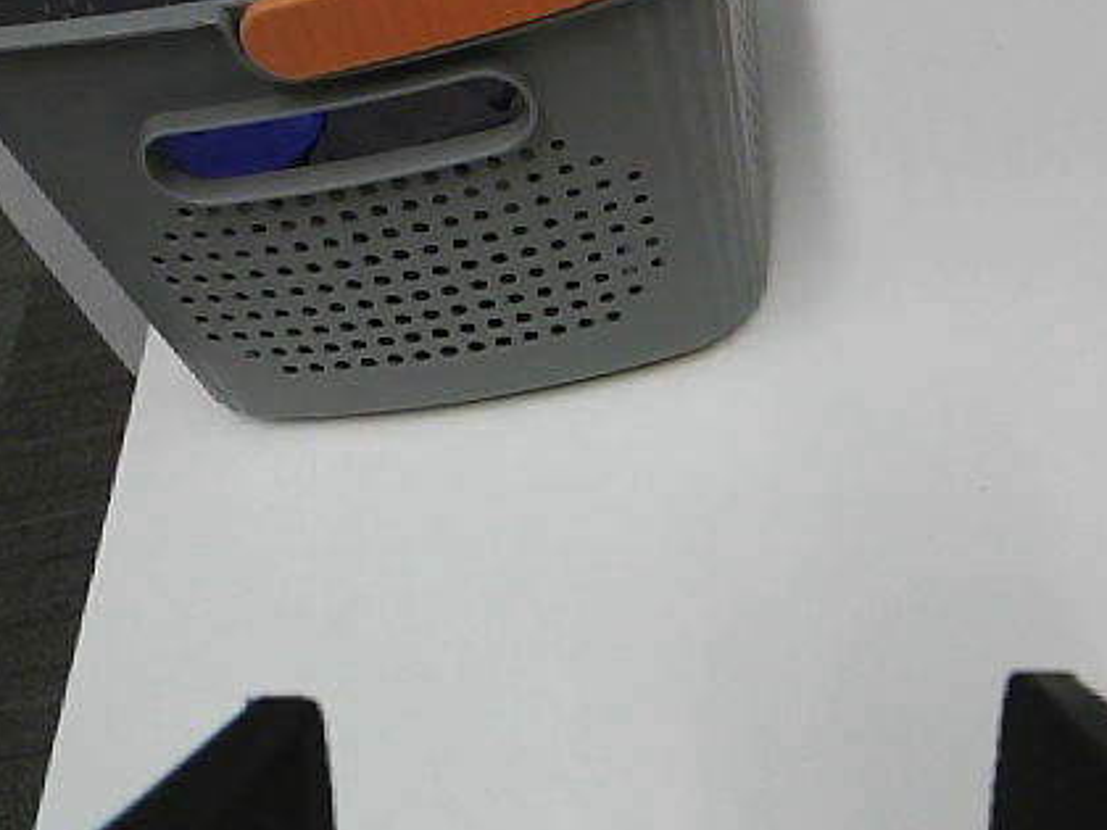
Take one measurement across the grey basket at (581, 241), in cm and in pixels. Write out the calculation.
Real size ≈ 24.0 cm
Opposite edges: (3, 139), (760, 139)
Size in the image = 760 − 3 = 757 px
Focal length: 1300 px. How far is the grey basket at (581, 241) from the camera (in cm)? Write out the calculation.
Depth = focal length × real size / size in the image = 1300 × 24.0 / 757 = 41.2 cm
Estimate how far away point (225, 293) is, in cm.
44.4
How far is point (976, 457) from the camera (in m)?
0.446
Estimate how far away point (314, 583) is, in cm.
46.8
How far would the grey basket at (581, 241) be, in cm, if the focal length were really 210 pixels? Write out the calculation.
Depth = focal length × real size / size in the image = 210 × 24.0 / 757 = 6.7 cm
